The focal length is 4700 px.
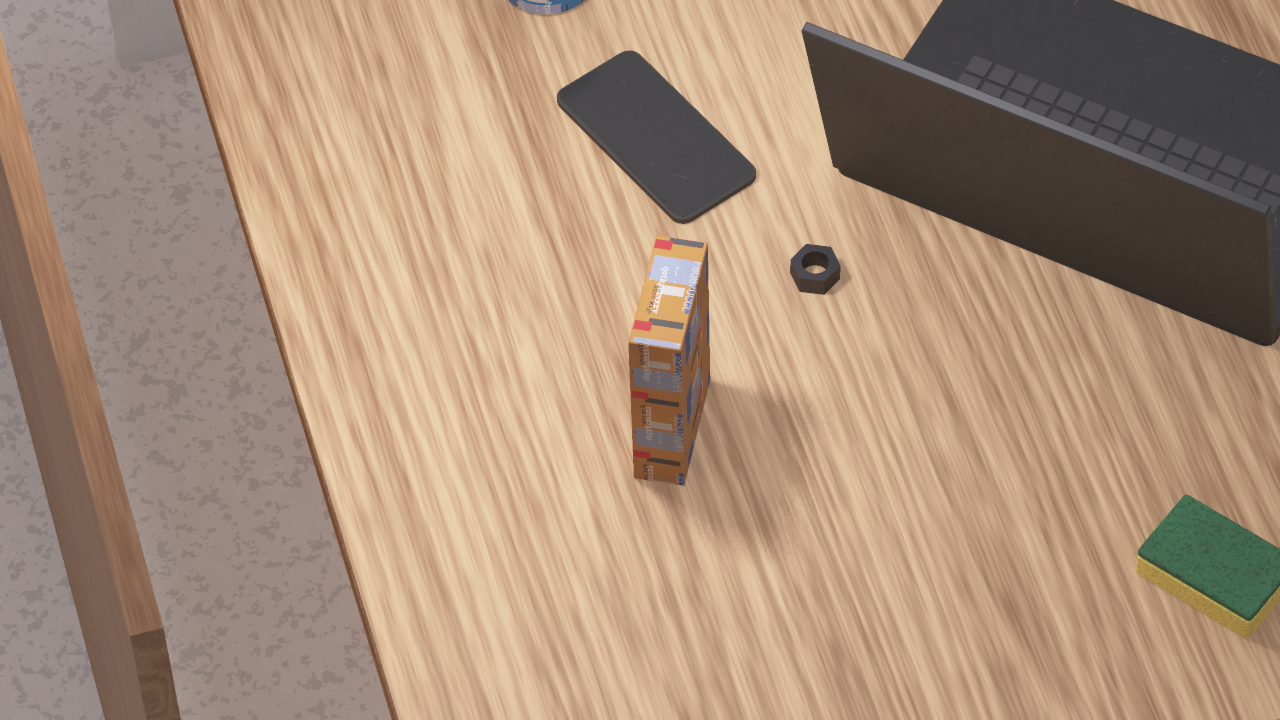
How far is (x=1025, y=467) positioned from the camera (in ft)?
10.971

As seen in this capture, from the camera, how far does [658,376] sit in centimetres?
323.9

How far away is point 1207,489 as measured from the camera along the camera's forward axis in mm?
3329

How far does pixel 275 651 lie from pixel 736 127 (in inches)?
29.67

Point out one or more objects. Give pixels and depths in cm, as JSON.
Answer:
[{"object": "box", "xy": [670, 360], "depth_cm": 322.1}, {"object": "phone", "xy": [656, 136], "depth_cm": 352.1}]

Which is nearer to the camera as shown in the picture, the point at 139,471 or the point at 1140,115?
the point at 1140,115

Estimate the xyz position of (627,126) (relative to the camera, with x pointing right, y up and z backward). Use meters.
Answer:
(-0.009, 0.175, -3.527)

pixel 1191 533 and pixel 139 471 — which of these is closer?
pixel 1191 533

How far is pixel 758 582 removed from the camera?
3291mm

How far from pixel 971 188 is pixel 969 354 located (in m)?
0.120

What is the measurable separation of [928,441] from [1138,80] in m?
0.364

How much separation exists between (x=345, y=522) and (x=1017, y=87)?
623 mm

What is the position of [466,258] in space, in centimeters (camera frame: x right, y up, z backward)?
(-12.8, 7.5, -346.7)

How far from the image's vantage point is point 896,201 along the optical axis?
3489 millimetres

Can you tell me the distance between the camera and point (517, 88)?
356.2 centimetres

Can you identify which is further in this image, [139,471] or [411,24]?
[139,471]

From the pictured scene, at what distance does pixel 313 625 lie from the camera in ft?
13.251

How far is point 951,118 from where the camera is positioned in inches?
130.31
